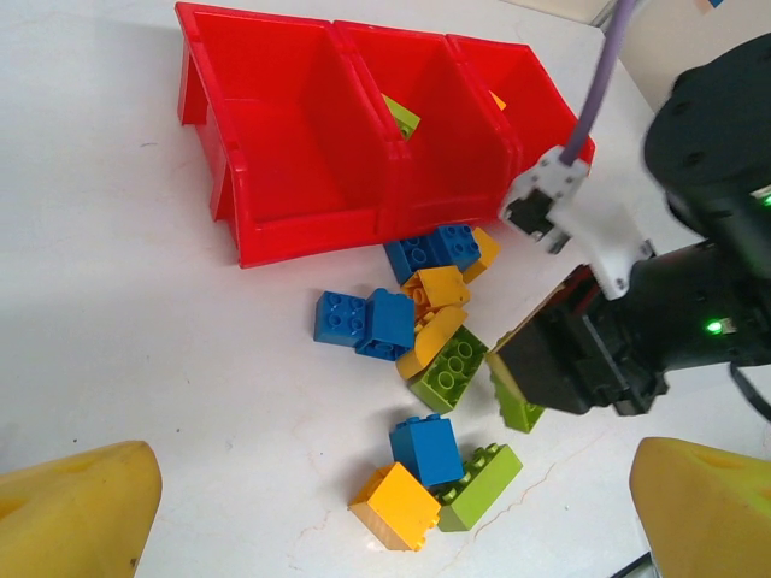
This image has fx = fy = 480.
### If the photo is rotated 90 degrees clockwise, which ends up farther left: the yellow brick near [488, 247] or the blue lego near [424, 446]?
the blue lego

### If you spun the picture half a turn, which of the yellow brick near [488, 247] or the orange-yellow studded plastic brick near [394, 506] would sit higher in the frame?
the orange-yellow studded plastic brick

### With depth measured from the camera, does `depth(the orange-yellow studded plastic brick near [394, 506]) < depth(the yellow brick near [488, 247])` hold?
yes

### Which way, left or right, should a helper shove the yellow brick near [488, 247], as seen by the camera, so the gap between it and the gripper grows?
right

